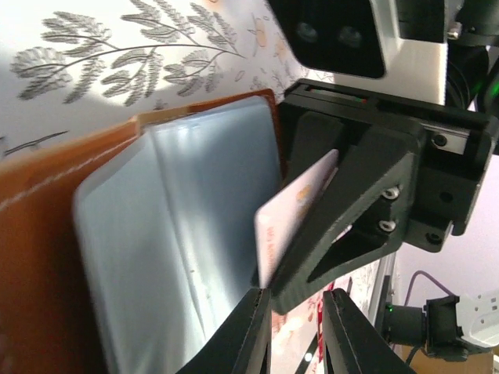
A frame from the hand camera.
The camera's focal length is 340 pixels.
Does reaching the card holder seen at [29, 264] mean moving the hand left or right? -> left
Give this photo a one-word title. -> Gripping
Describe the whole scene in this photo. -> A black robotic gripper holds a thin, pale card-like piece beside an open brown item with a light blue-grey lining. The surface at the top is pale with a dark leafy print. On the right there is a bright pinkish-white area and part of another device with a cable.
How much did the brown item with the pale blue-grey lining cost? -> Can't tell from the photo.
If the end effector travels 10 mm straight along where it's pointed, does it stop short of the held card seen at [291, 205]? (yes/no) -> yes
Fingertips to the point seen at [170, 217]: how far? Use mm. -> 53 mm
